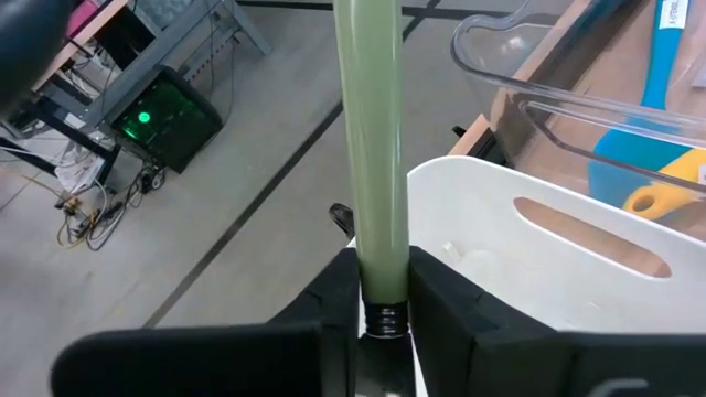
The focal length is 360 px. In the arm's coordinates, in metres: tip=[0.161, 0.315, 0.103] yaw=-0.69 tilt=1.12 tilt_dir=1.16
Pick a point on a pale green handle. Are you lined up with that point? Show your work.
Pale green handle: at (372, 145)
Where the gripper would land if lowered vertically: (388, 264)
Offset right in the picture ≈ 0.016 m (measured parallel to the ground, though from here the point appears left of the landing spot)
Offset up in the picture ≈ 0.006 m
Picture right, in the arm's axes = (cos(yaw), sin(yaw)) = (cos(-0.69), sin(-0.69)) = (0.771, -0.637)
Picture up, in the arm's axes = (-sin(yaw), cos(yaw)) = (0.637, 0.771)
Move = offset right × picture right + offset up × picture up = 0.016 × (0.771, -0.637) + 0.006 × (0.637, 0.771) = (0.016, -0.006) m
Goal = tip + move = (0.161, 0.315) + (0.016, -0.006) = (0.177, 0.309) m
Distance to move = √(0.016² + (-0.006)²) = 0.017 m
Lined up (within 0.02 m)? 0.017 < 0.02, so yes
